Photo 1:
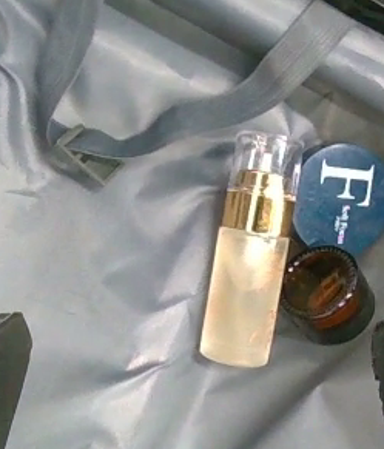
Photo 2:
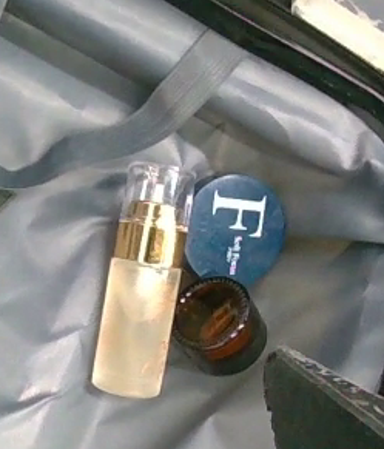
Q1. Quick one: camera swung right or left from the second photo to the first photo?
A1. Left

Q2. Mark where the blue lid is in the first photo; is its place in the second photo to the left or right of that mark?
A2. Left

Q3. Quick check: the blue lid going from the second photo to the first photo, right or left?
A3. Right

